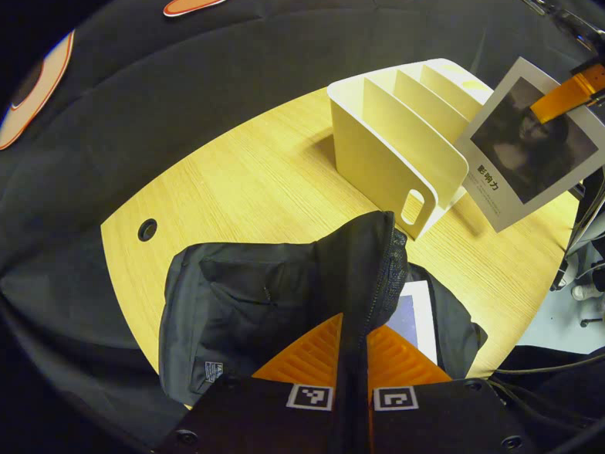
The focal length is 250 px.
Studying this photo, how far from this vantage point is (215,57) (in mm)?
354

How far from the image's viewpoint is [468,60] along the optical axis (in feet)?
2.373

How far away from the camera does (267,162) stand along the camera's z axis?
1.659ft

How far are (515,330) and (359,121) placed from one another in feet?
1.498

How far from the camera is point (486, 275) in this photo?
1.067 ft

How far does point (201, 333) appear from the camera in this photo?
28.4 centimetres

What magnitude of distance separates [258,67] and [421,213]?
1.575 ft

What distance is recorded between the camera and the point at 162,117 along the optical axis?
0.404 metres

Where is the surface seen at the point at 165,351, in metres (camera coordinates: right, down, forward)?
(-0.196, 0.186, 0.257)

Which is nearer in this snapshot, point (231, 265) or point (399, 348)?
point (399, 348)

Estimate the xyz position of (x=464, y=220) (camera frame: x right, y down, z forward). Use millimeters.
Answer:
(294, -13, 380)

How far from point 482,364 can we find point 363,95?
0.544 metres

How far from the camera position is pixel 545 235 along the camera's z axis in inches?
12.99

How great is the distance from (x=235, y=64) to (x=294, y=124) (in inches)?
8.87

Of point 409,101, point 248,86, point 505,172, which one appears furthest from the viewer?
point 248,86

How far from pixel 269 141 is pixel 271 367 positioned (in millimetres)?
537

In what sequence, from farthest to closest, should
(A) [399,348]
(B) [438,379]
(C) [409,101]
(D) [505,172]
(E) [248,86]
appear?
(E) [248,86] > (C) [409,101] > (D) [505,172] > (A) [399,348] > (B) [438,379]

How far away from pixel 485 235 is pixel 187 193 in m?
0.610

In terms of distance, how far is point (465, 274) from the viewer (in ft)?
1.095

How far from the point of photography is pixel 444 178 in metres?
0.331

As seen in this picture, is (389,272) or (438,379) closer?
(438,379)

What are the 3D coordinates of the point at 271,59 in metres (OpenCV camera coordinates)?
(-0.092, -0.416, 0.427)

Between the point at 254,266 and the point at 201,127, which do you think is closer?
the point at 254,266
